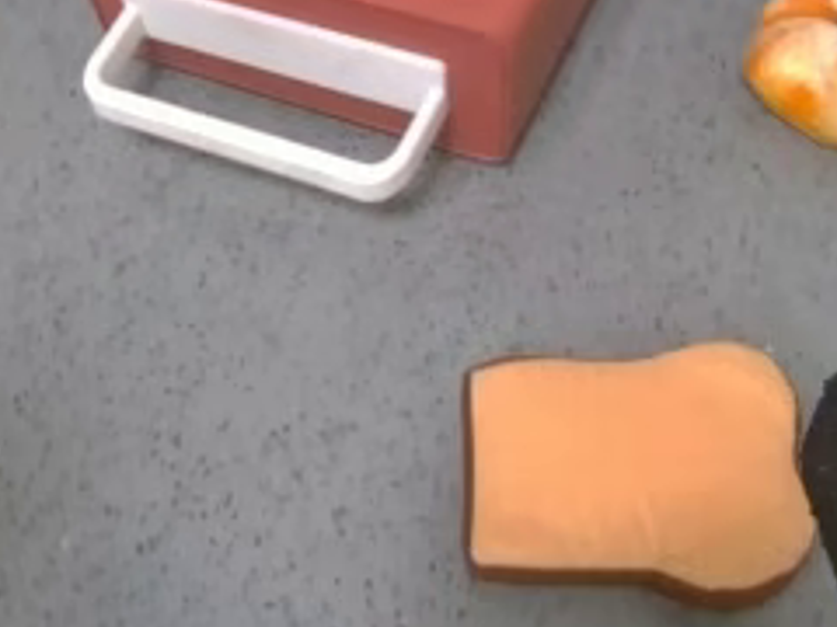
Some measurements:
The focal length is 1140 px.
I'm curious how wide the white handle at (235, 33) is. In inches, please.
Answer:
Looks like 2.4 inches.
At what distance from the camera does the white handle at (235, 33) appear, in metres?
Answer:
Approximately 0.470 metres.
